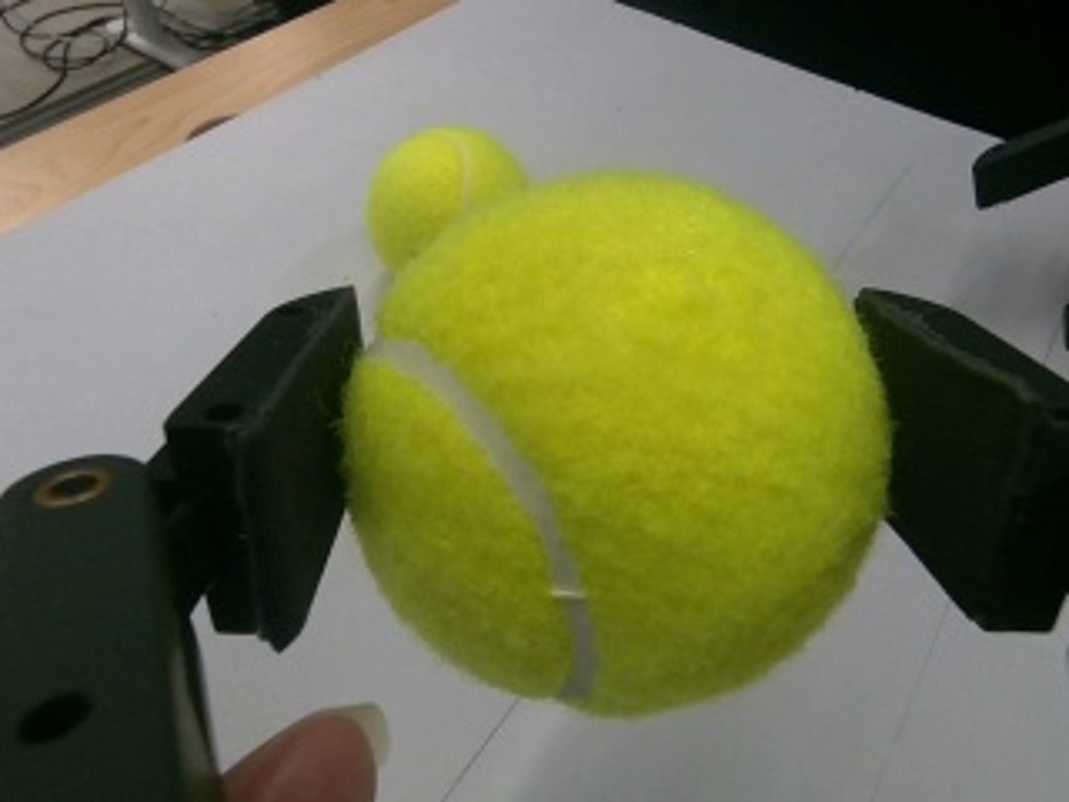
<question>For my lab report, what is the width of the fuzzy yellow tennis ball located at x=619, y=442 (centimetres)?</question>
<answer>Approximately 6.8 cm.</answer>
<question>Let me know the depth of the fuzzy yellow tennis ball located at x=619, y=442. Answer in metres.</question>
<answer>Approximately 0.076 m.</answer>
